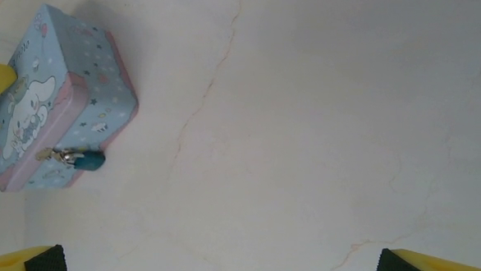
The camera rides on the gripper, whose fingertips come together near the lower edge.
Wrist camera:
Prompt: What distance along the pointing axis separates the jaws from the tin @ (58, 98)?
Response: Roughly 8.0 in.

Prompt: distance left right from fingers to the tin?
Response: Left: 5.7 in.

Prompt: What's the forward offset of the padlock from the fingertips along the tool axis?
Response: Roughly 9.1 in.

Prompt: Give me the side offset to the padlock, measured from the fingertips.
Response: Left: 5.4 in.

